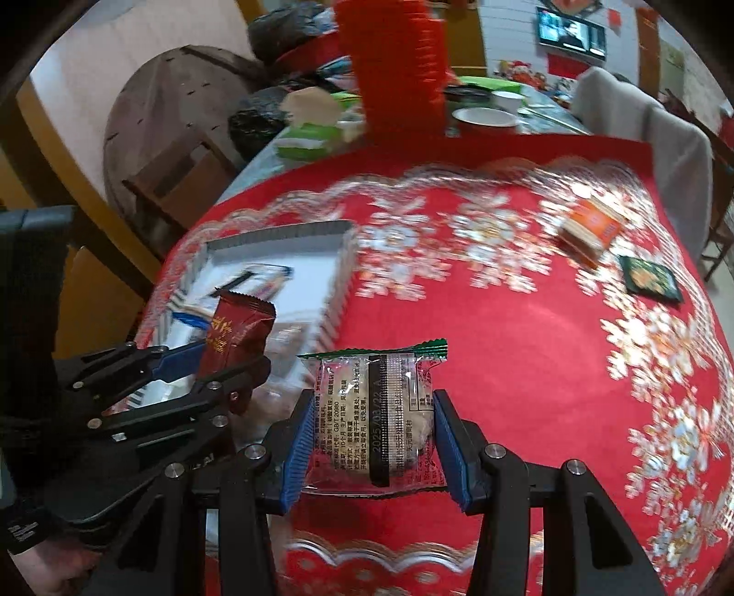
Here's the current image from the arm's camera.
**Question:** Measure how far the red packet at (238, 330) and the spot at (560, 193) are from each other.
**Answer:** approx. 40.2 centimetres

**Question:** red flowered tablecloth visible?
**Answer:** yes

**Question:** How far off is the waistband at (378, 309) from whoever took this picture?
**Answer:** can't see any waistband

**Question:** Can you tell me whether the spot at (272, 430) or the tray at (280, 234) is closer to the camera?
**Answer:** the spot at (272, 430)

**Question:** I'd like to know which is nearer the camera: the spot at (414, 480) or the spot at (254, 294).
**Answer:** the spot at (414, 480)

